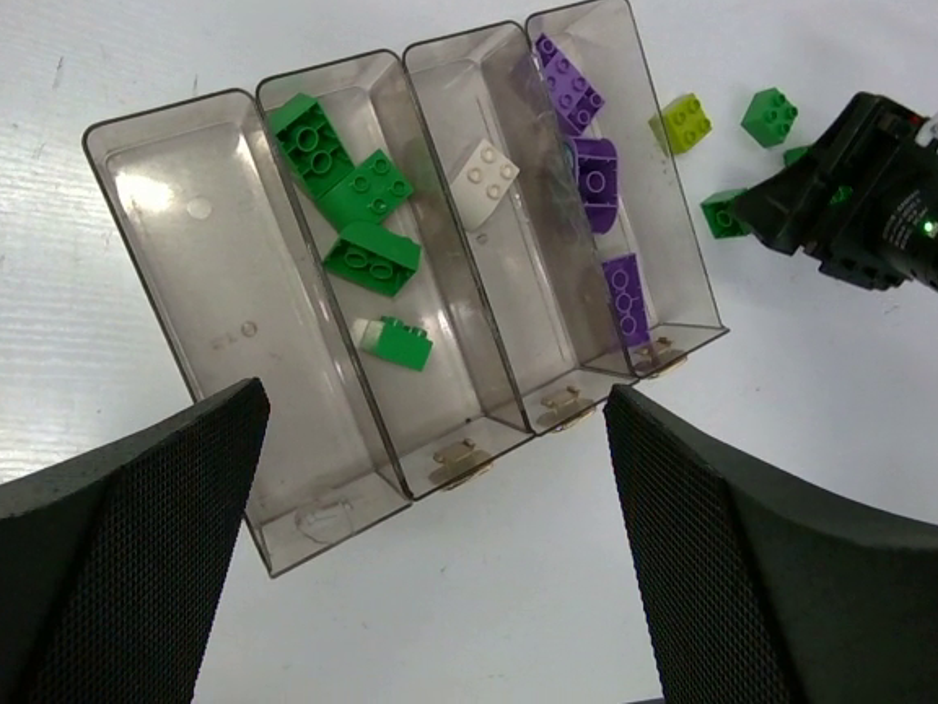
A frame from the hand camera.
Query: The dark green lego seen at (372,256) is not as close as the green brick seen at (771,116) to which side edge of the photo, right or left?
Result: Right
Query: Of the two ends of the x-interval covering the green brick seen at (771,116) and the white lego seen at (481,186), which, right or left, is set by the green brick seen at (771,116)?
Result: Right
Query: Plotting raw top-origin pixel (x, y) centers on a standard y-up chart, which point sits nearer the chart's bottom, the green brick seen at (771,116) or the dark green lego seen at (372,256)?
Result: The green brick
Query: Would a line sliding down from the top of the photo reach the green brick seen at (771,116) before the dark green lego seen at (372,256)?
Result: Yes
